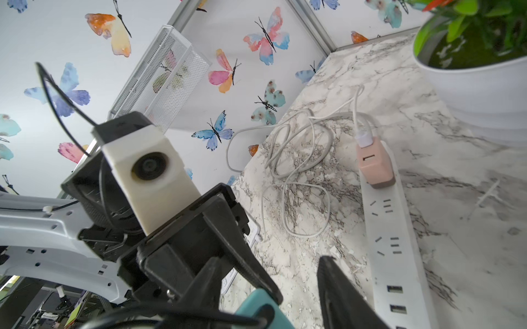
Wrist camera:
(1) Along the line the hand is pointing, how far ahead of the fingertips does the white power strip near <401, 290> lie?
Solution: 3.9 cm
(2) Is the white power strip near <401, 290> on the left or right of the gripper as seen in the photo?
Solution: Right
